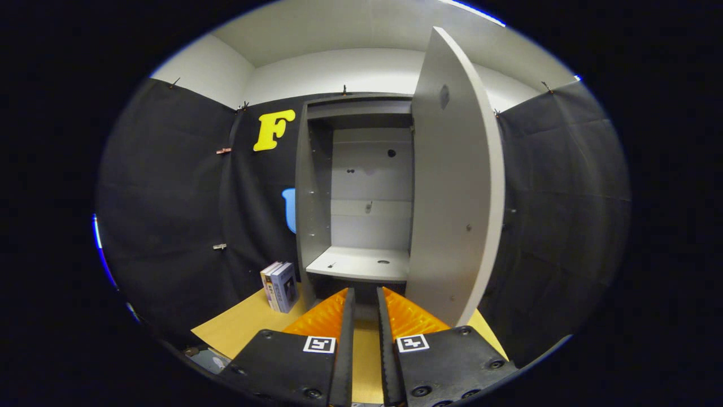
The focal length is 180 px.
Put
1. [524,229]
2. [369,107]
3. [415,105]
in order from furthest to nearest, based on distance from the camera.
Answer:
[524,229] → [369,107] → [415,105]

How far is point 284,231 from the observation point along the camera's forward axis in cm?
98.5

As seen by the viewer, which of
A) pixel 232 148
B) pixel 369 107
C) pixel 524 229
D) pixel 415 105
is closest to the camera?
pixel 415 105

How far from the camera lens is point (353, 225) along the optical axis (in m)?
0.78

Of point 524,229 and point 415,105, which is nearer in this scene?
point 415,105

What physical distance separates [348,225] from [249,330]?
67.7 centimetres

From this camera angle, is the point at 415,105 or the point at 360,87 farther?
the point at 360,87

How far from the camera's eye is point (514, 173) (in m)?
0.79

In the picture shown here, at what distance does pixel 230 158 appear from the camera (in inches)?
36.45

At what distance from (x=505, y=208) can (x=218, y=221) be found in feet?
5.70

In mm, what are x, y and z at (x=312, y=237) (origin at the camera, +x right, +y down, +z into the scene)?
(-180, 101, 600)

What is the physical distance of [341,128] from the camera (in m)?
0.71

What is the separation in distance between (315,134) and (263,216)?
26.04 inches

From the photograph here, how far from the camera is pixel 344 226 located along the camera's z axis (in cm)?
79.0

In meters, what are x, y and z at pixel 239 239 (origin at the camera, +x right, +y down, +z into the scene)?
(-0.800, 0.211, 0.966)

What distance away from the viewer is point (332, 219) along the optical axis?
794 mm

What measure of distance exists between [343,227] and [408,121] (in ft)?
1.81

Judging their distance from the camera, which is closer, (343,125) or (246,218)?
(343,125)

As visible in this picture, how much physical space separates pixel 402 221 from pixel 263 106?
4.129 feet

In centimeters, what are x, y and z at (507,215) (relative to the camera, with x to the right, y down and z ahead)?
(82.5, 2.8, 85.2)

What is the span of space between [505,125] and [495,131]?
3.725 ft

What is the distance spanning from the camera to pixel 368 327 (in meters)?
0.57

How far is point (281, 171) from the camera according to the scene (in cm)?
96.3
